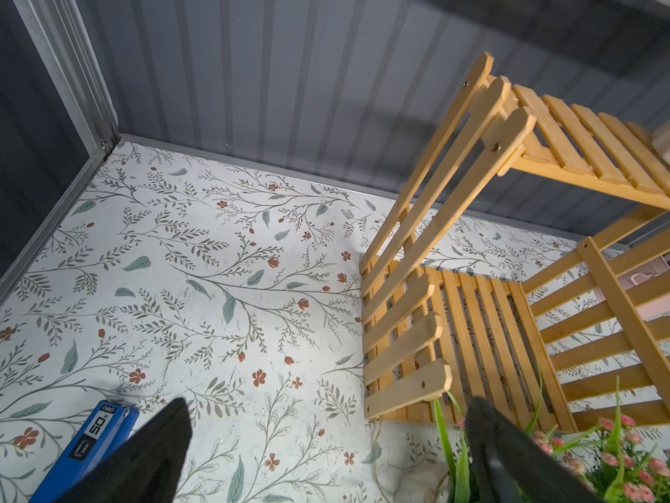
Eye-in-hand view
[request] Order the surface at (456, 370) and the surface at (490, 428) by distance to the camera: which is closest?
[reply] The surface at (490, 428).
[request] Which has the lower depth value, the surface at (168, 268) or the surface at (516, 68)?
[reply] The surface at (168, 268).
[request] Between the surface at (456, 370) and the surface at (490, 428), how far is it? Answer in millimeters.
[reply] About 336 mm.
[request] how far past the surface at (472, 183) is the surface at (154, 339), depth-wise
Answer in millimeters.
[reply] About 107 mm.
[request] What's the depth to the surface at (458, 338)? Answer in millimeters.
[reply] About 405 mm.
